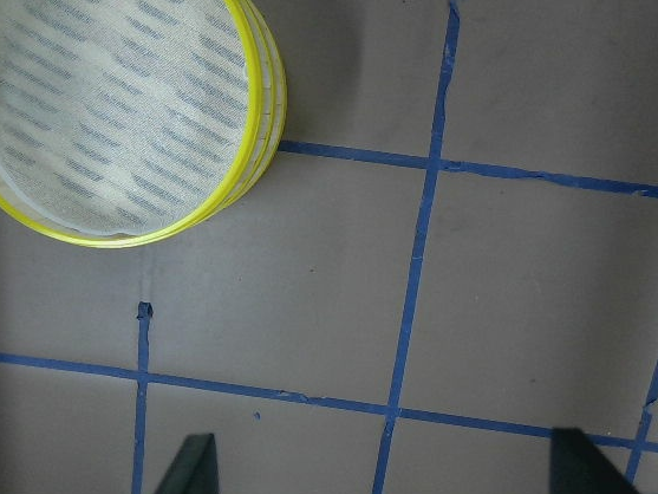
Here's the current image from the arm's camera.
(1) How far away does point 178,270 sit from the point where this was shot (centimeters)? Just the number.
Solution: 51.0
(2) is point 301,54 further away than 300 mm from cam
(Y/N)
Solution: Y.
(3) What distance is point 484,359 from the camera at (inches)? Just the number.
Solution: 19.9
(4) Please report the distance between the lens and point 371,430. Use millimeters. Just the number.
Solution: 531
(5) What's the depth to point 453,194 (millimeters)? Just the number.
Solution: 474
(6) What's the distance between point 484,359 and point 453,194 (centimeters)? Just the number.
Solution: 15.8
